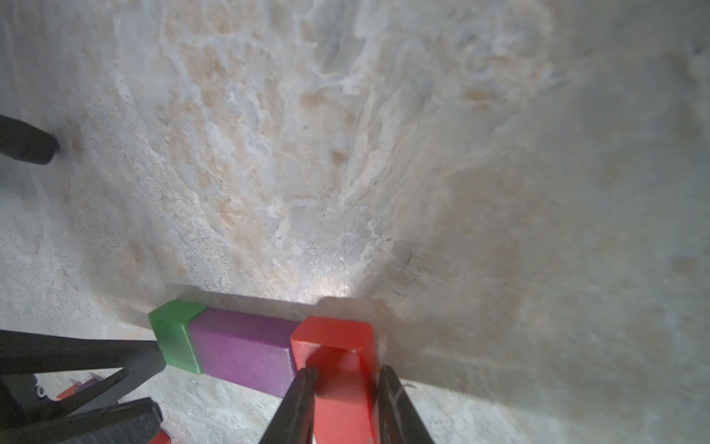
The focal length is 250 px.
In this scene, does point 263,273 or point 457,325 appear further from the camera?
point 263,273

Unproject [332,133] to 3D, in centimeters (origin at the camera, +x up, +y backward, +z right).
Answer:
(3.0, -8.1, -0.4)

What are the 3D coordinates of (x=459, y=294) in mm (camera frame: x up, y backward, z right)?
(-19, -82, 38)

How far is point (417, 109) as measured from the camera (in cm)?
7.0

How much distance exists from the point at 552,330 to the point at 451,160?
2.21 inches

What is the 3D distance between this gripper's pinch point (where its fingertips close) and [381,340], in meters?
0.02

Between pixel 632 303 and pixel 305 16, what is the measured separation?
116 millimetres

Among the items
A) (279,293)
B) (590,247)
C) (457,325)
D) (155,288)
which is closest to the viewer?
(590,247)

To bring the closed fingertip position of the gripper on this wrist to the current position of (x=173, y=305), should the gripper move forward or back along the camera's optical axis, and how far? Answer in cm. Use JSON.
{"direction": "forward", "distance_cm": 4.2}

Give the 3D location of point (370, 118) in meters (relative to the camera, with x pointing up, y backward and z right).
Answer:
(0.032, -0.076, 0.008)

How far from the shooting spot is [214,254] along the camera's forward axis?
4.80 inches

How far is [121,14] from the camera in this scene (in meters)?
0.10

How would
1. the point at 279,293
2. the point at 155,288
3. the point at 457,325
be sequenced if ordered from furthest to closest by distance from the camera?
the point at 155,288, the point at 279,293, the point at 457,325

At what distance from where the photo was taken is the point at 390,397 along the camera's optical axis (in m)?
0.08

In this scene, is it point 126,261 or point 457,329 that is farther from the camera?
point 126,261

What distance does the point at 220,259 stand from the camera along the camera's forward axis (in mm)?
121

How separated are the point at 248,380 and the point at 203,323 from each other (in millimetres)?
33

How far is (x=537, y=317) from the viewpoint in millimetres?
75

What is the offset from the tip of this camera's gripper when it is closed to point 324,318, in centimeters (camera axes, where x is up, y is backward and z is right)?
(1.8, -0.6, -0.9)

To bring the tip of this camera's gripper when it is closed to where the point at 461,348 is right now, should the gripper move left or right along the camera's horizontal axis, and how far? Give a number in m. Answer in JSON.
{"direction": "right", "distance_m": 0.040}

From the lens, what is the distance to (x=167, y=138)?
0.358ft

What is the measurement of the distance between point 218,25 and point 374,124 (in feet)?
0.21

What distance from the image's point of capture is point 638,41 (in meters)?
0.05

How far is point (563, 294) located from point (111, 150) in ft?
0.64

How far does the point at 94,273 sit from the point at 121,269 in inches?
1.44

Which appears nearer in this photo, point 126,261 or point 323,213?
point 323,213

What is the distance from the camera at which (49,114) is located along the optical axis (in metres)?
0.13
